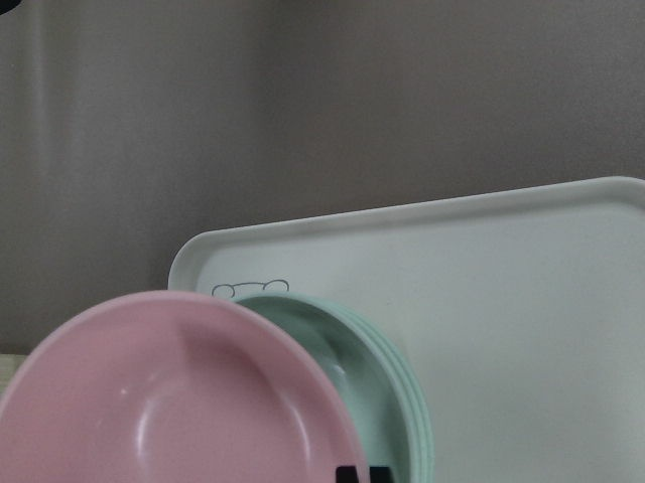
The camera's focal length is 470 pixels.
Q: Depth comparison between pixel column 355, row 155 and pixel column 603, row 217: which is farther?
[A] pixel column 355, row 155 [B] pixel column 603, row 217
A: A
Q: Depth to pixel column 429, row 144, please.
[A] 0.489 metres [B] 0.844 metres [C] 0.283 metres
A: C
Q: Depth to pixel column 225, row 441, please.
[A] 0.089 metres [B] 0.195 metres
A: B
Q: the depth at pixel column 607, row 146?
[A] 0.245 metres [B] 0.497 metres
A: A
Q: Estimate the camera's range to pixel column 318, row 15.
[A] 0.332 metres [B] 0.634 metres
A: A
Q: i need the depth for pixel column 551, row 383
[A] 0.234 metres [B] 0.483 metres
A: A
